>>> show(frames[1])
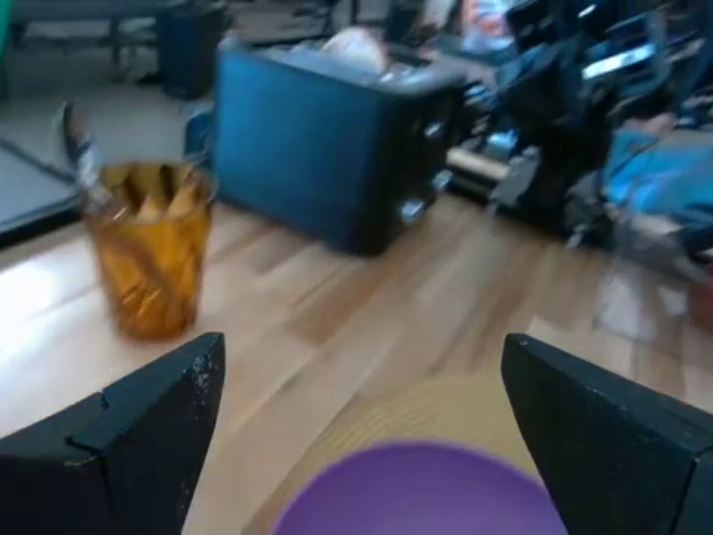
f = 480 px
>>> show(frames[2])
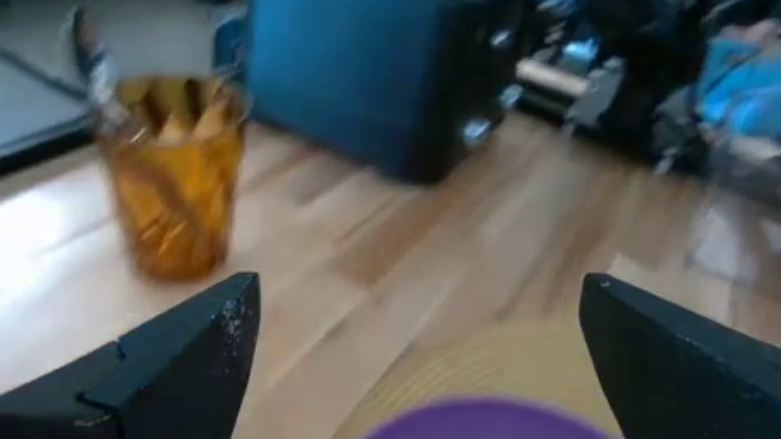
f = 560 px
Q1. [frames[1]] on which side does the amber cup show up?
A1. left

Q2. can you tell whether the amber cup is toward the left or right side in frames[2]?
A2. left

